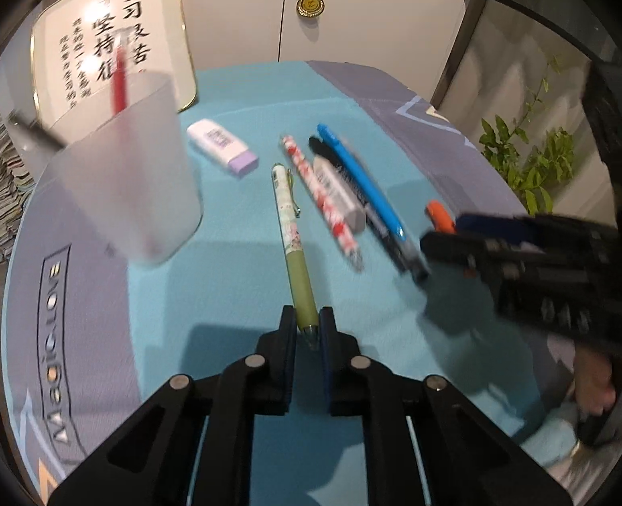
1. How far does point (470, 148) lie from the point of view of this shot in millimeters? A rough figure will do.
258 millimeters
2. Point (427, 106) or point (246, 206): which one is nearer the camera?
Point (246, 206)
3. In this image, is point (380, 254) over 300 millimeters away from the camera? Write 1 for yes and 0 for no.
0
